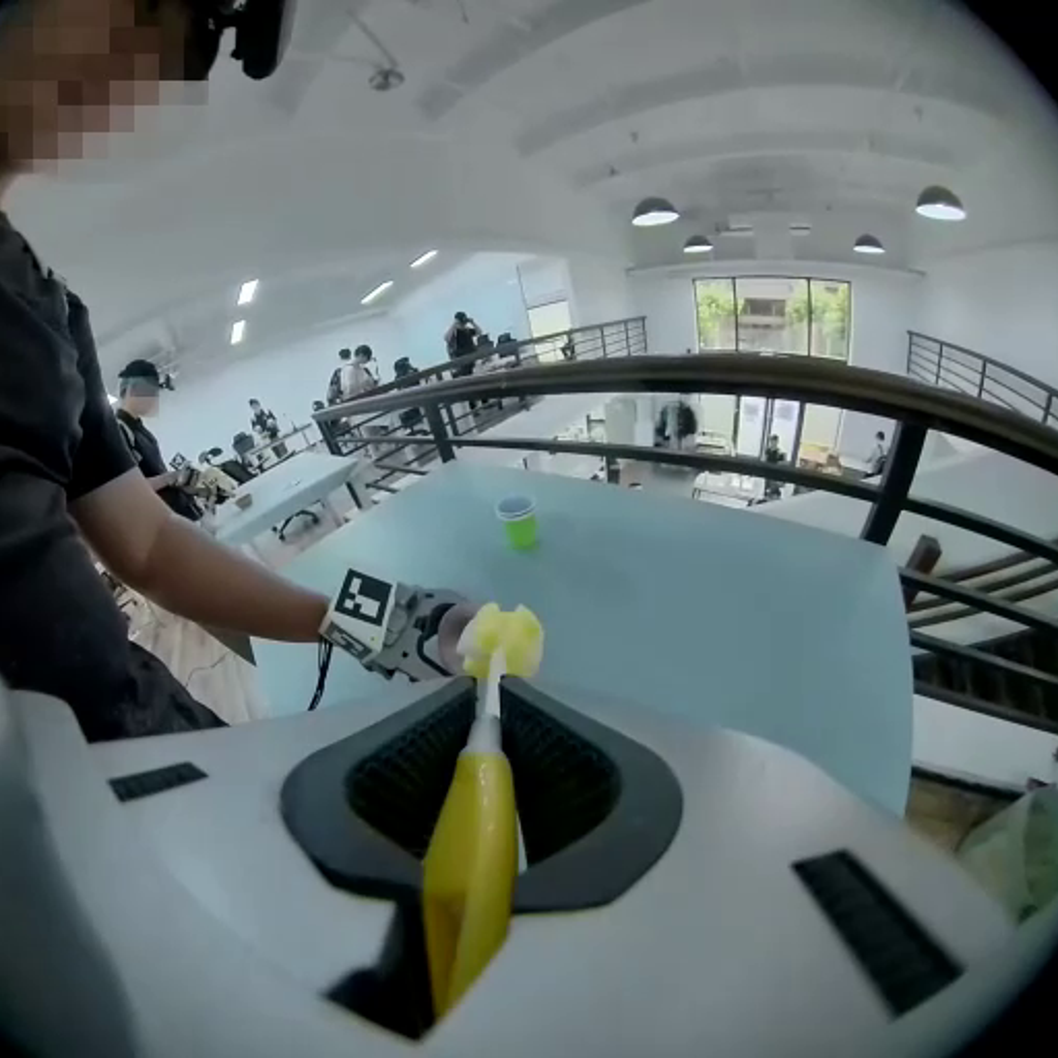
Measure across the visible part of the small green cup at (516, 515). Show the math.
Actual size ≈ 9.5 cm
Edges: (516, 496), (516, 548)
Size in pixels = 548 - 496 = 52 px
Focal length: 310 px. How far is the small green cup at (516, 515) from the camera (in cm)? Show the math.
Distance from the camera = focal length * actual size / size in pixels = 310 * 9.5 / 52 = 56.6 cm
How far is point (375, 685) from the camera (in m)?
0.406
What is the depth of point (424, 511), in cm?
80.6
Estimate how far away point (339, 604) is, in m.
0.286
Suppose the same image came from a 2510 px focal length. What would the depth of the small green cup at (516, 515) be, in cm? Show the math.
Distance from the camera = focal length * actual size / size in pixels = 2510 * 9.5 / 52 = 458.6 cm
